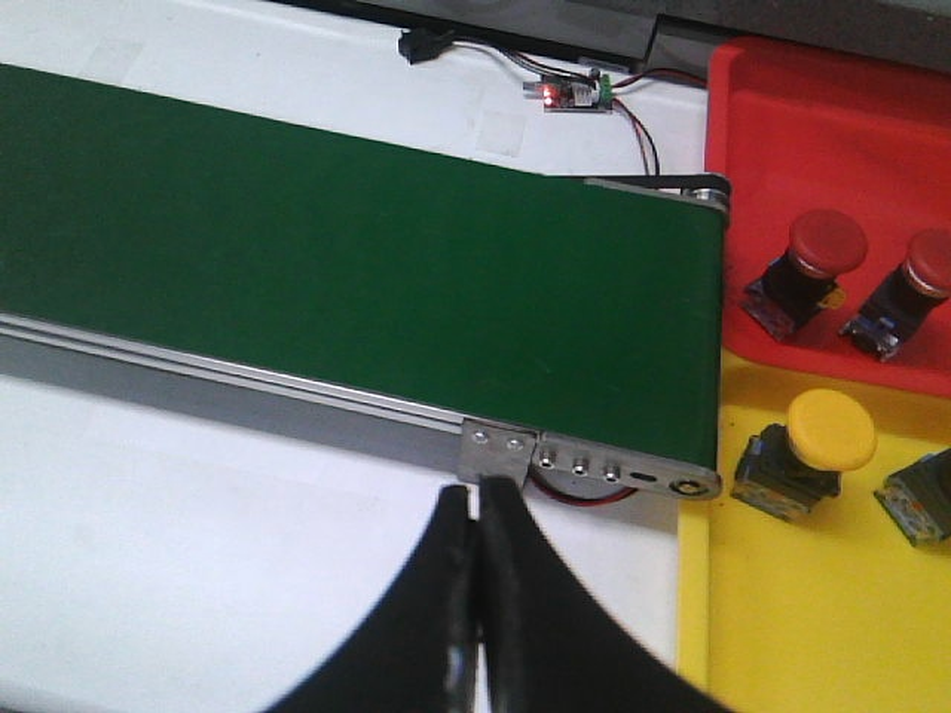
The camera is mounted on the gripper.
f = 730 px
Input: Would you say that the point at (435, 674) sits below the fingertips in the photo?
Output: Yes
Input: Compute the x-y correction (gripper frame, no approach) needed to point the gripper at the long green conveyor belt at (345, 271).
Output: Left: 6.5 centimeters; down: 2.2 centimeters
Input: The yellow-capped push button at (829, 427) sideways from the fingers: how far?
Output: Right: 15.1 centimeters
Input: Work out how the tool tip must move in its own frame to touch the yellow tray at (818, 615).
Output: Right: 16.0 centimeters; down: 17.4 centimeters; forward: 18.5 centimeters
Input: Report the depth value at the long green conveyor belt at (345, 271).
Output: Approx. 35.3 centimeters
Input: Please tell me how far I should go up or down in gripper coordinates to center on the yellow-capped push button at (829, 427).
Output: Down: 7.6 centimeters
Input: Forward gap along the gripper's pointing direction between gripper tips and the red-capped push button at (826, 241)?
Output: Approx. 26.6 centimeters
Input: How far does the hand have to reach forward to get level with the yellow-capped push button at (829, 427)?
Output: Approx. 18.8 centimeters
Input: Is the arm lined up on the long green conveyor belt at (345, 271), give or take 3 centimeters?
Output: No
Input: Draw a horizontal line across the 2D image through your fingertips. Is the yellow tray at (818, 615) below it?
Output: Yes
